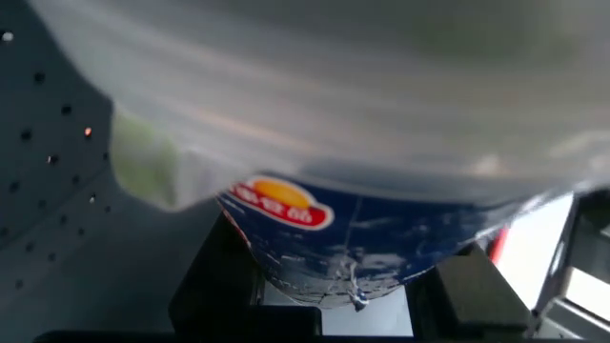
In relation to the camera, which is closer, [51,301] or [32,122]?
[32,122]

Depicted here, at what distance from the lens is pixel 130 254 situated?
0.825ft

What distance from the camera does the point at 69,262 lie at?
9.45 inches

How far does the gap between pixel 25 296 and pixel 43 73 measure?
0.557 feet

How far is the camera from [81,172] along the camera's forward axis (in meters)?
0.217

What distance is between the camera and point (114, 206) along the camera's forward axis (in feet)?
0.856

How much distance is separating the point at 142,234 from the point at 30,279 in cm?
7.9

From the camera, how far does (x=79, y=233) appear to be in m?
0.246

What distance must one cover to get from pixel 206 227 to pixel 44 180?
118 mm

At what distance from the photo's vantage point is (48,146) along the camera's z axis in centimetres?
18.6

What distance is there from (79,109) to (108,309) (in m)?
0.147

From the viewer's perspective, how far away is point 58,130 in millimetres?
185

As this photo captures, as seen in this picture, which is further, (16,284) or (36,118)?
(16,284)

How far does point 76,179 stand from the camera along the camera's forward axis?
0.711 feet

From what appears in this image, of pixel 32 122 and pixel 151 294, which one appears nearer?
pixel 32 122

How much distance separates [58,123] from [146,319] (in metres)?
0.149

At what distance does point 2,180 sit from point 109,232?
0.092 metres

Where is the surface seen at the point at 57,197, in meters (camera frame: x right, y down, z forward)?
(-0.171, 0.016, 0.212)

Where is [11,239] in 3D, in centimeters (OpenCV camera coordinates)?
(-19.3, 4.2, 20.2)

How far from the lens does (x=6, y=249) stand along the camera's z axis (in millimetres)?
203

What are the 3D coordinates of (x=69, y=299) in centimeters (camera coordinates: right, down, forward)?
(-17.7, 9.3, 22.9)
